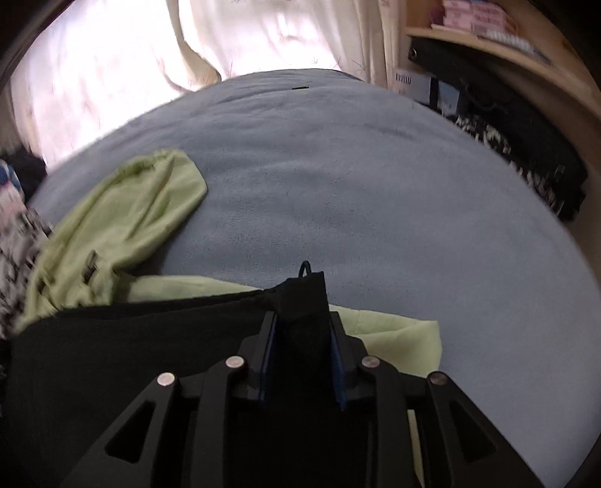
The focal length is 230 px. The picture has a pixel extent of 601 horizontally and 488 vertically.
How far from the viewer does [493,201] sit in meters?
0.19

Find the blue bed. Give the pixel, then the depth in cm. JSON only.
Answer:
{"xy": [357, 169], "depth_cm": 23.0}

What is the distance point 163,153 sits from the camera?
0.896ft

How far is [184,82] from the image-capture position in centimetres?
62.9

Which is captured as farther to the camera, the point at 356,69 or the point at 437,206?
the point at 356,69

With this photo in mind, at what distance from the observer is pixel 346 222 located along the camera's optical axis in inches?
7.35

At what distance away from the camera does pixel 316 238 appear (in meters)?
0.18

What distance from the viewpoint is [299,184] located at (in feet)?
0.73

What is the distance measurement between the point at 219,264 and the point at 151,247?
0.07m

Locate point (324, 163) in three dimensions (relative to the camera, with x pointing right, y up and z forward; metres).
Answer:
(0.026, 0.105, 0.240)

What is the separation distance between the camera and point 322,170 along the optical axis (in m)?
0.23

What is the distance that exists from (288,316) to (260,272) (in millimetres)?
57

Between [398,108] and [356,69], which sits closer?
[398,108]

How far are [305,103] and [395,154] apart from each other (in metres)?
0.24

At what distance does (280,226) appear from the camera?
0.622 ft

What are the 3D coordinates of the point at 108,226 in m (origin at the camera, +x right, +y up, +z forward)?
(-0.218, 0.036, 0.190)

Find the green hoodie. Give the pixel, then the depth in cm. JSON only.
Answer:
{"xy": [124, 225], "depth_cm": 17.9}

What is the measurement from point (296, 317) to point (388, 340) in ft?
0.17

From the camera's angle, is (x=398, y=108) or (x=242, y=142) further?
(x=398, y=108)
